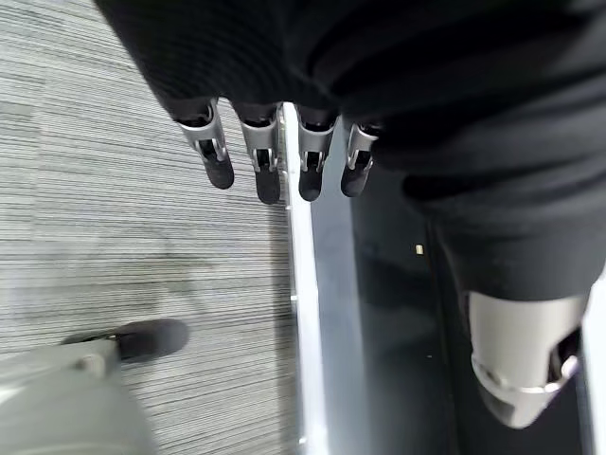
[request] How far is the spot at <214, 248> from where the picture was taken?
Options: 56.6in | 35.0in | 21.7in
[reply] 21.7in
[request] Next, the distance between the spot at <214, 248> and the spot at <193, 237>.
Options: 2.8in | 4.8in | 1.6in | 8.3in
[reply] 1.6in
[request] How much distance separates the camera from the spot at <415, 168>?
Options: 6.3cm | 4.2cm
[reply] 6.3cm
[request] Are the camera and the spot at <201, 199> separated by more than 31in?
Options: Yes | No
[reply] No
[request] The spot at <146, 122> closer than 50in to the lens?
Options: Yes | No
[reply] Yes
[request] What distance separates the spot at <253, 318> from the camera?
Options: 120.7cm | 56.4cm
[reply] 56.4cm
